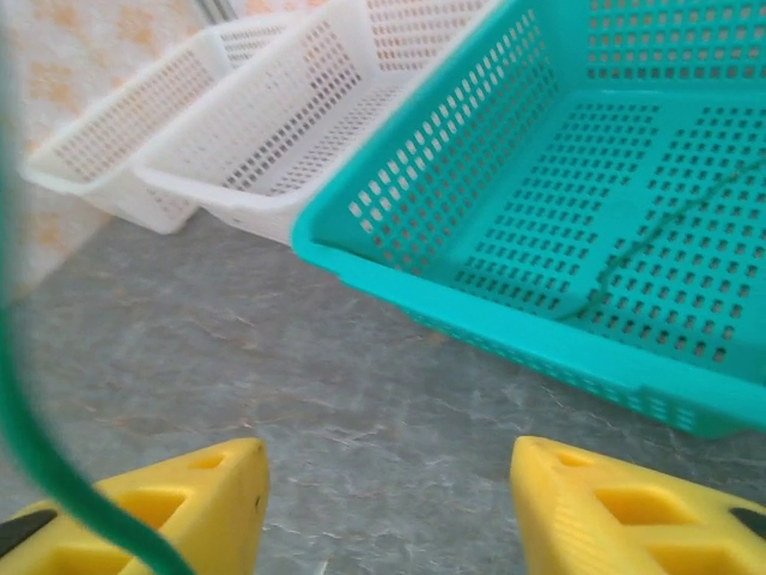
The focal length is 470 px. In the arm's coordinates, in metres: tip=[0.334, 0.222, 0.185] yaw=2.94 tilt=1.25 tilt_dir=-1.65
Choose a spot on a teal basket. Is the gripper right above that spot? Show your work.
Teal basket: at (557, 203)
Where the gripper would land: below the image
Gap right in the image ≈ 0.077 m
Gap up in the image ≈ 0.251 m
Image right, in the arm's axes = (cos(yaw), sin(yaw)) = (cos(2.94), sin(2.94)) = (-0.980, 0.200)
Image up, in the arm's axes = (-sin(yaw), cos(yaw)) = (-0.200, -0.980)
Move = gap right × image right + gap up × image up = 0.077 × (-0.980, 0.200) + 0.251 × (-0.200, -0.980) = (-0.126, -0.231) m
Goal = tip + move = (0.334, 0.222) + (-0.126, -0.231) = (0.208, -0.009) m
Distance to move = √((-0.126)² + (-0.231)²) = 0.263 m
Lined up (within 0.02 m)? 0.263 ≥ 0.02, so no
